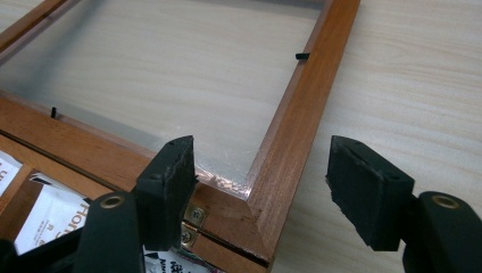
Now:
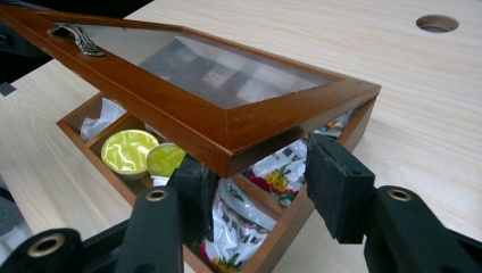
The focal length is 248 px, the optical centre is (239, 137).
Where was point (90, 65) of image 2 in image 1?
moved
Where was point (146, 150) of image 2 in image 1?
out of view
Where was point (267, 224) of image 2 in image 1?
out of view
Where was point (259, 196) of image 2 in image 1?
out of view
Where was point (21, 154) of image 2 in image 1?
out of view
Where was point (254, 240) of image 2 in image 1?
out of view
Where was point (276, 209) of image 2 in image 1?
out of view
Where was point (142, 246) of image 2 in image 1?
on the gripper
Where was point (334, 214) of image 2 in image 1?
on the gripper
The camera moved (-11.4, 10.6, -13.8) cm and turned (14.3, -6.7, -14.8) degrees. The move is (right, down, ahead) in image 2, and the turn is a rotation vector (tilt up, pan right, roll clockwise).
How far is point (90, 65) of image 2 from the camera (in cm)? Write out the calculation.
Same point in image 1: it moved, so can't triangulate
Depth ≈ 11.5 cm
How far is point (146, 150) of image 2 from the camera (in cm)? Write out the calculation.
Same point in image 1: out of view, so can't triangulate
Depth ≈ 24.4 cm
